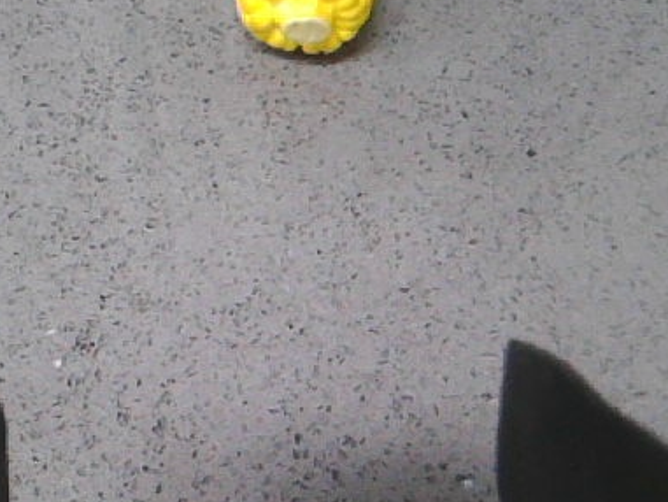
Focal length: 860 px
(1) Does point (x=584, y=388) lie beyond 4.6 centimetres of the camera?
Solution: yes
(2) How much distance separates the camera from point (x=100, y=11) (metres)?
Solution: Looks like 0.328 metres.
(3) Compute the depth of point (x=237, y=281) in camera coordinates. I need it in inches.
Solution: I'd estimate 11.1 inches.
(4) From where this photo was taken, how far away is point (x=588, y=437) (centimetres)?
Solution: I'd say 9.7 centimetres.
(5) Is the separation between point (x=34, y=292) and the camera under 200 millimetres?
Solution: no
